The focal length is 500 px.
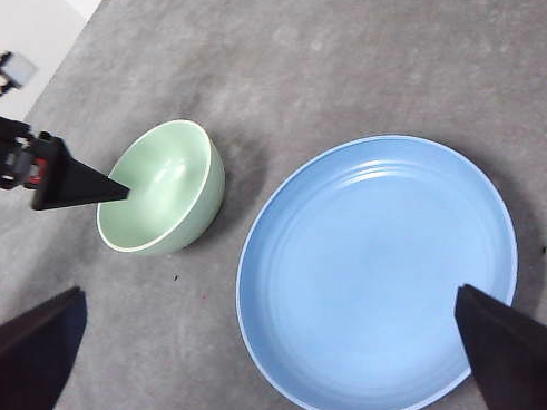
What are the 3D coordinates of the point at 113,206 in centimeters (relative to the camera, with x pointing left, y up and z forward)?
(16.0, -0.2, 50.3)

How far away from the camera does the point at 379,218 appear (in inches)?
14.65

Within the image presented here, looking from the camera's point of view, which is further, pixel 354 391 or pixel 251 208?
pixel 251 208

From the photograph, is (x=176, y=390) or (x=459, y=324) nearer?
(x=459, y=324)

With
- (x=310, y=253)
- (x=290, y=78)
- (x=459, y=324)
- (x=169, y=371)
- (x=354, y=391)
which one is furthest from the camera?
(x=290, y=78)

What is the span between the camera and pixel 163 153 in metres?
0.538

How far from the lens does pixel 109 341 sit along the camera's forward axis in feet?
1.547

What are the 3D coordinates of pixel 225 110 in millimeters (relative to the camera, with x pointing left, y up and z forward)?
(52, 102, 537)

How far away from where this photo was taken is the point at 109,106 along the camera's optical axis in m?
0.675

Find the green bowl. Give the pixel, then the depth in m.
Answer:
(164, 188), 0.531 m

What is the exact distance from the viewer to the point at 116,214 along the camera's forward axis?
0.500 metres

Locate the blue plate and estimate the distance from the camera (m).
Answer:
[380, 277], 0.351 m

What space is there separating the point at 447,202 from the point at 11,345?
1.005 ft

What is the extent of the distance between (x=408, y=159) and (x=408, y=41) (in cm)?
13.4

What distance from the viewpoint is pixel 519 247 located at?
0.318 metres

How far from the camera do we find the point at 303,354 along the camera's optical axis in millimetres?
352

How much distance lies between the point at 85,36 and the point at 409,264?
27.91 inches

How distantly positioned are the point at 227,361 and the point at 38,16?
4.756 feet

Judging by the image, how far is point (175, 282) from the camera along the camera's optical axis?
18.12 inches
